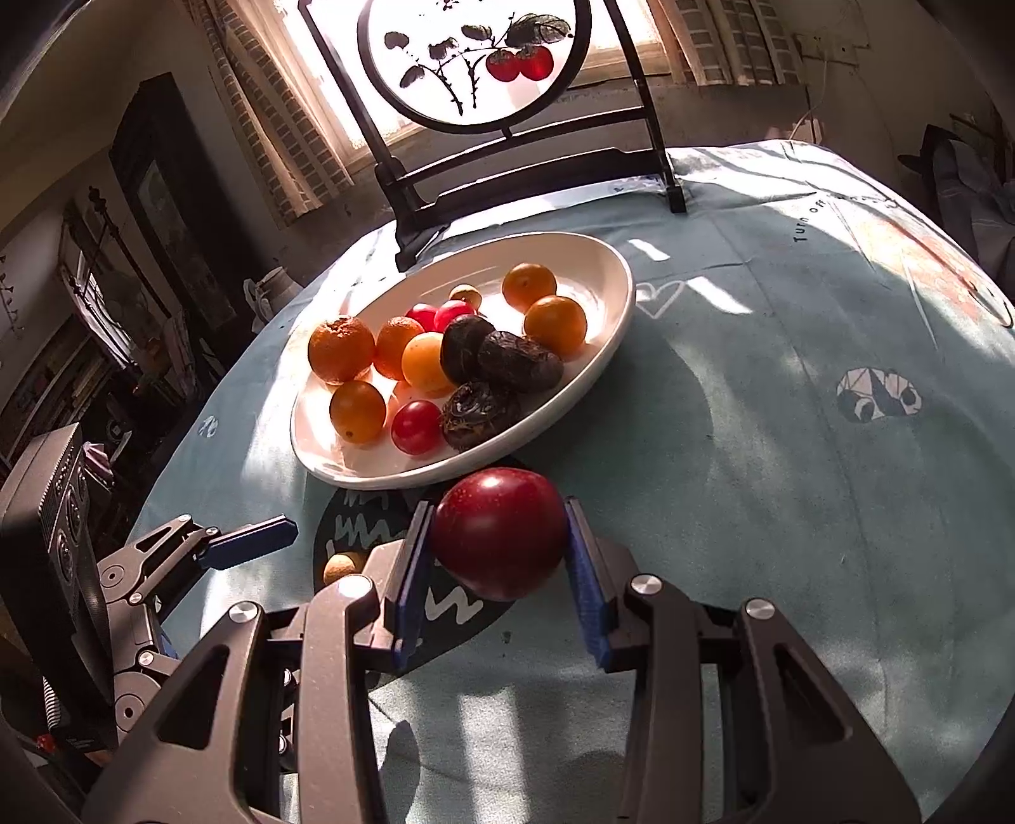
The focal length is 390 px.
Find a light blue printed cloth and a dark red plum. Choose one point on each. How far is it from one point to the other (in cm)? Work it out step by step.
Light blue printed cloth: pixel (792, 507), depth ≈ 12.1 cm
Dark red plum: pixel (500, 531), depth ≈ 9.8 cm
Difference in the image plane ≈ 11.7 cm
Depth difference = 12.1 - 9.8 = 2.3 cm
Total distance = sqrt(difference in the image plane^2 + depth difference^2) = sqrt(11.7^2 + 2.3^2) = 11.9 cm
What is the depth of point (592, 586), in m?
0.080
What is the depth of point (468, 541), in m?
0.100
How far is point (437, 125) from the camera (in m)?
0.395
